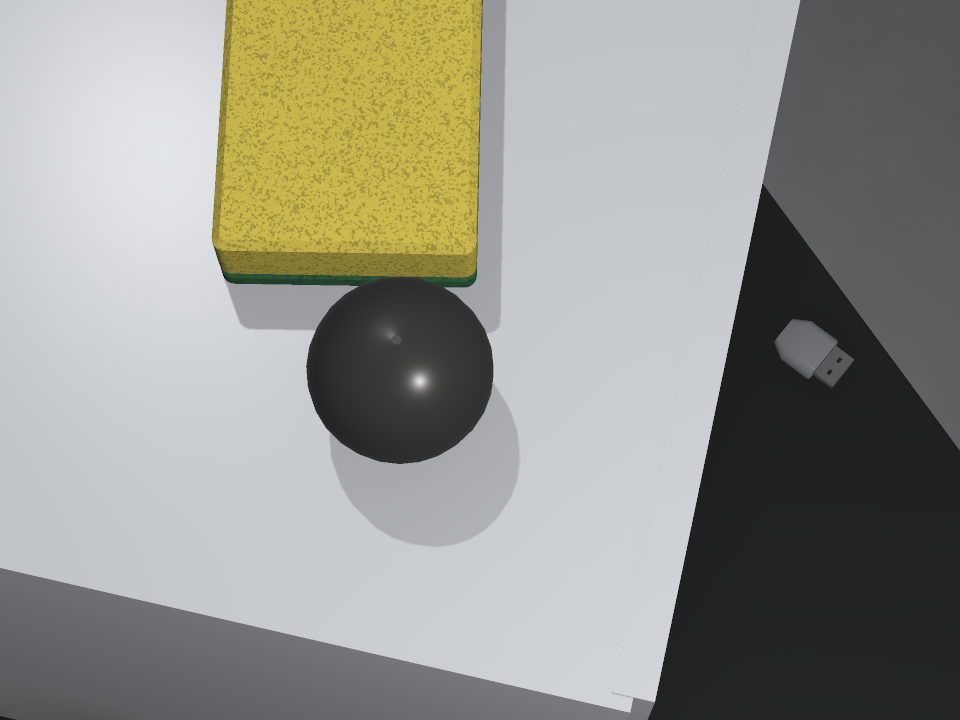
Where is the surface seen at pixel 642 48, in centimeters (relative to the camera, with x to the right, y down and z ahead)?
(4.1, -7.8, 55.2)

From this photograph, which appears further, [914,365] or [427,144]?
[914,365]

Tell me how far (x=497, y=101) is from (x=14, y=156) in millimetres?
120

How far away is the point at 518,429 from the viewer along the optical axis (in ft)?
1.71

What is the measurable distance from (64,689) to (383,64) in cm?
26.5

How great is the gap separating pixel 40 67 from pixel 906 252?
3.461ft

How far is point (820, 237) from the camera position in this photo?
1528 millimetres

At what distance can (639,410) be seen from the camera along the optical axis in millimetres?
522

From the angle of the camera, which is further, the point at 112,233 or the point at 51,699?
the point at 51,699

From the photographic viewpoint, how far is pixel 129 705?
2.269ft

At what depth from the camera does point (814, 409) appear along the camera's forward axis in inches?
33.09

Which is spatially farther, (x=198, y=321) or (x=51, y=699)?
(x=51, y=699)

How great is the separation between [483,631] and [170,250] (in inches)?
4.76

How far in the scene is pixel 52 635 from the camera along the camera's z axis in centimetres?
59.0

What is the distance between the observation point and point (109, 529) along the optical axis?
0.51m

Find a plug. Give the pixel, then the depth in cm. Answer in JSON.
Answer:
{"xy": [812, 352], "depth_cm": 83.9}

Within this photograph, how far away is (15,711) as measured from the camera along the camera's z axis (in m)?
0.78

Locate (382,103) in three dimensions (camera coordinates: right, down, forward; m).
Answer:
(-0.023, -0.061, 0.520)
